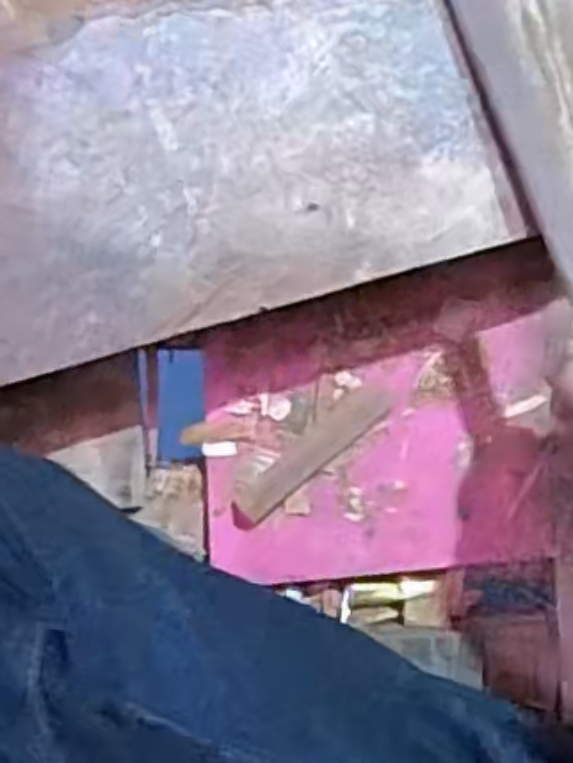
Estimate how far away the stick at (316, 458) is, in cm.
52.8
